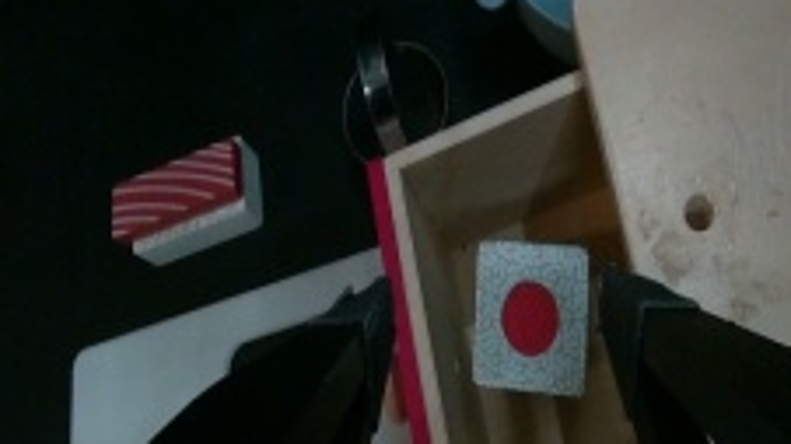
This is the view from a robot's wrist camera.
Of the red-and-white toy and the sushi, the lower depth value goes to the sushi.
When the wooden box and the board are compared by camera distance, the farther is the board.
Edge to edge, the sushi spans 3.7 centimetres.
The longest visible dimension of the red-and-white toy is 8.8 centimetres.
